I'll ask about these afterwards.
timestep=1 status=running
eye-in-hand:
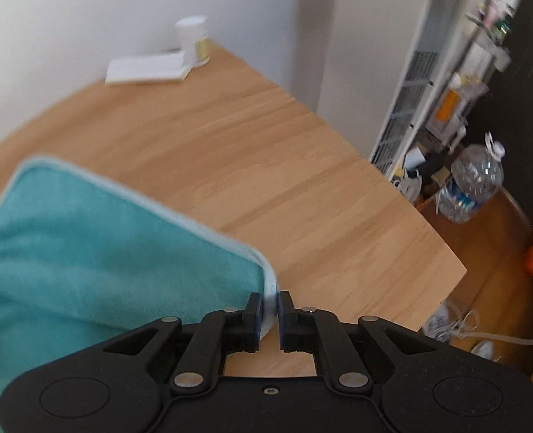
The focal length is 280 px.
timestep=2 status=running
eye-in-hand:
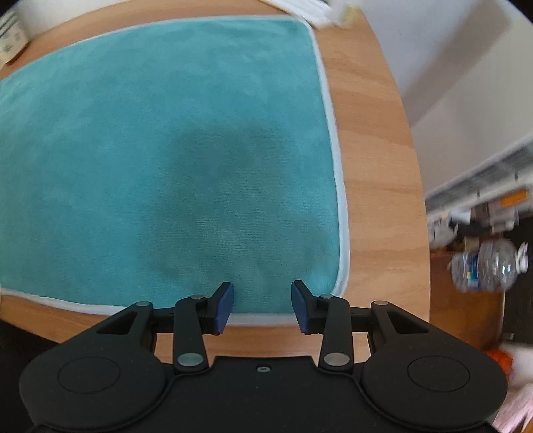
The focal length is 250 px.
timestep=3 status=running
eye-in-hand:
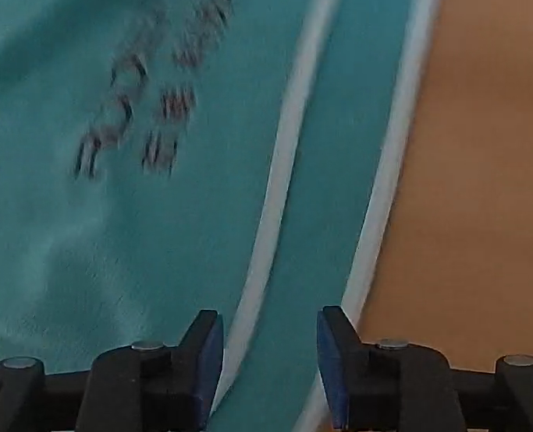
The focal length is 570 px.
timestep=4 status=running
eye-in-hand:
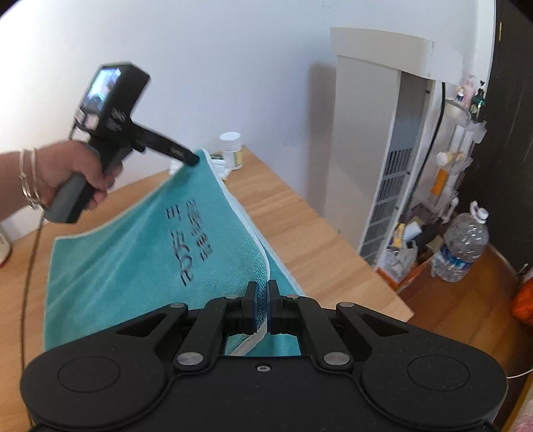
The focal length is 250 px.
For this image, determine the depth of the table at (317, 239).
Estimated at 35.5 centimeters.
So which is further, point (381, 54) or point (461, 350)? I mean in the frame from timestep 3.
My answer is point (381, 54).
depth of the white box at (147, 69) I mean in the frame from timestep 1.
The white box at (147, 69) sits about 29.7 centimeters away.
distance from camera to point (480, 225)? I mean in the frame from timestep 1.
124.5 centimeters from the camera.
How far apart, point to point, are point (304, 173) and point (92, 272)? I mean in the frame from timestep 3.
Roughly 10.1 centimeters in a straight line.
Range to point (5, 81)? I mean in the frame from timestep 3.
Maybe 30.8 centimeters.
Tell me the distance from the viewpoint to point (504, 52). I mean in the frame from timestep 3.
Roughly 22.1 centimeters from the viewpoint.
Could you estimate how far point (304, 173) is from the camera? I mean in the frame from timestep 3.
About 23.3 centimeters from the camera.
